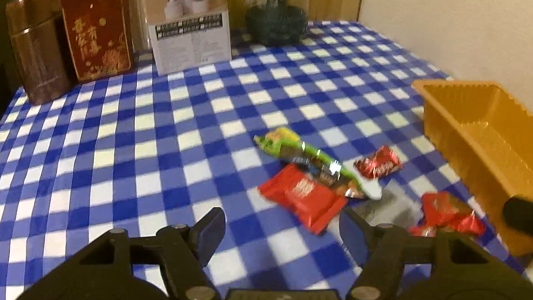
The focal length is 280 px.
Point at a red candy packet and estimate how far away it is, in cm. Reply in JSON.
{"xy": [308, 199], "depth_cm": 24.1}
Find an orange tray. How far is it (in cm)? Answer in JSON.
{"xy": [499, 150], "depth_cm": 33.8}
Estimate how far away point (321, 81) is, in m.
0.44
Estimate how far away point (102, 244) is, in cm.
7.5
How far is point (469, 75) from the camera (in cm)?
45.9
